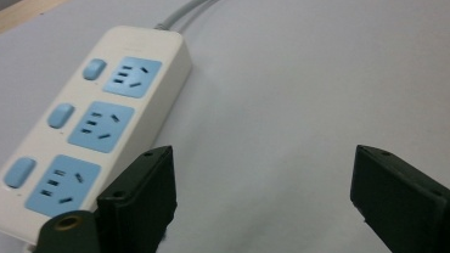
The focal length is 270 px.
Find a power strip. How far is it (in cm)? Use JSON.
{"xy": [97, 128], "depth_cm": 16.7}
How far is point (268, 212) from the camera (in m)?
0.161
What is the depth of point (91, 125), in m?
0.168
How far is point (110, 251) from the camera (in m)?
0.069
